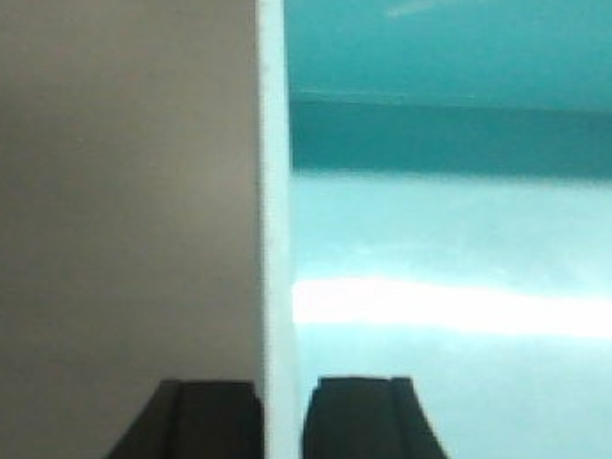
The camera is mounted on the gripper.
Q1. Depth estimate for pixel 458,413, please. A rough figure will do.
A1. 0.23 metres.

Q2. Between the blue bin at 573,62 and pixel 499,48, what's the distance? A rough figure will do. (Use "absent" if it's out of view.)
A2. 0.02 metres.

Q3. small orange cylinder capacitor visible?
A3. No.

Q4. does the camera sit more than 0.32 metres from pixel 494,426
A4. No.

